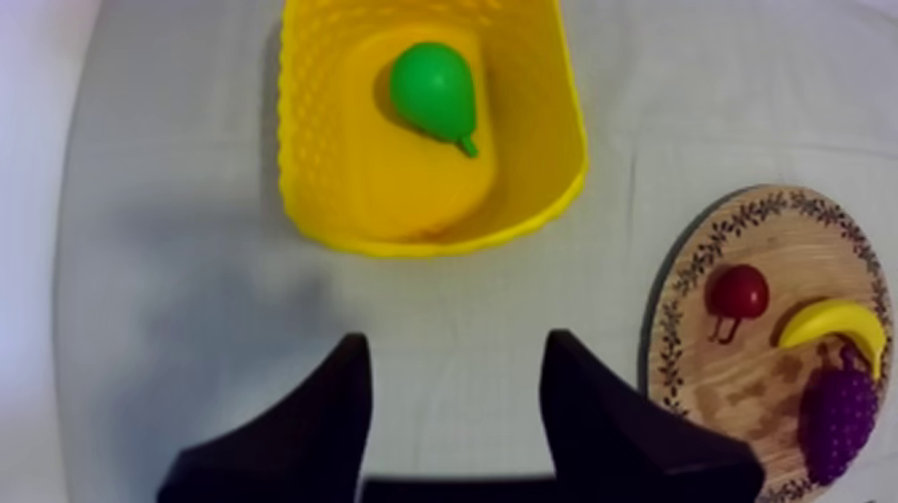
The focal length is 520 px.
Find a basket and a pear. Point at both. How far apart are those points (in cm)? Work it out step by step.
Basket: pixel (568, 126), depth ≈ 32.8 cm
Pear: pixel (434, 88), depth ≈ 36.8 cm
Offset in the image plane ≈ 9.7 cm
Depth offset = 36.8 - 32.8 = 4.0 cm
Total distance = sqrt(offset in the image plane^2 + depth offset^2) = sqrt(9.7^2 + 4.0^2) = 10.5 cm
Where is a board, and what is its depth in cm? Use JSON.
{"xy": [728, 383], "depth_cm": 41.2}
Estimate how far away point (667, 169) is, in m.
0.441
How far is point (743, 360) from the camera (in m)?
0.416
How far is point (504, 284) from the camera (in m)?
0.426
